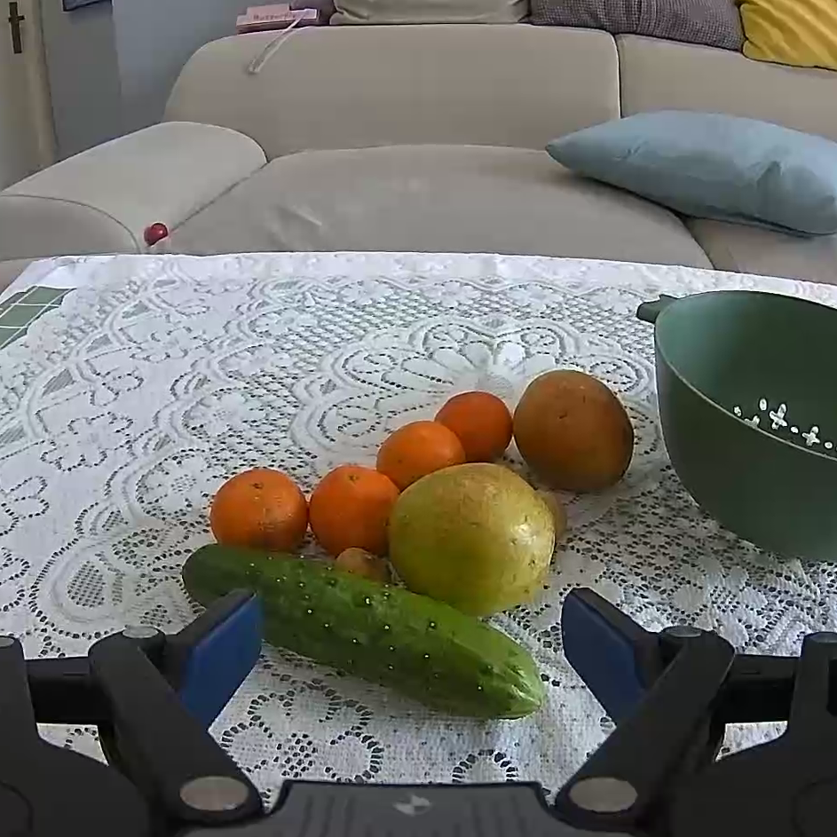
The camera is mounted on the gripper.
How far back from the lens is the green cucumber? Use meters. 0.236 m
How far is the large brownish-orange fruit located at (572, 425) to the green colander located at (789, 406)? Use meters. 0.188 m
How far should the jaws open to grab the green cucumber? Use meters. 0.037 m
